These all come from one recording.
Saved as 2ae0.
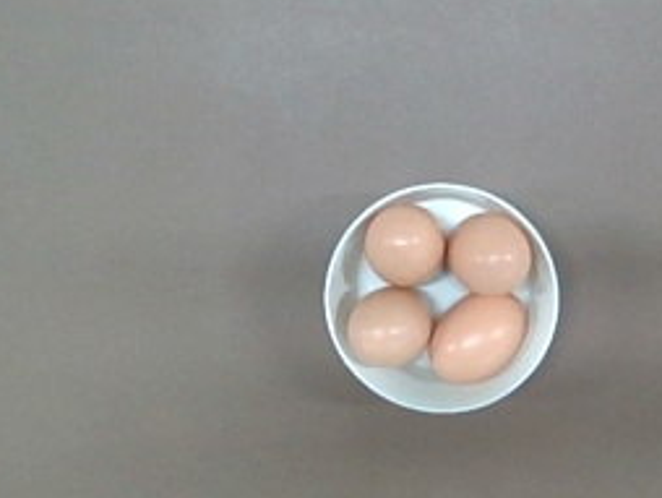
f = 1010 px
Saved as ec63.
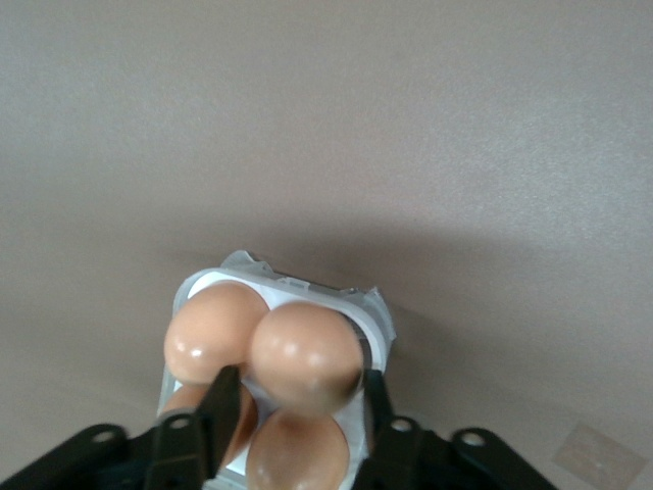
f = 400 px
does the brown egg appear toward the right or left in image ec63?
left

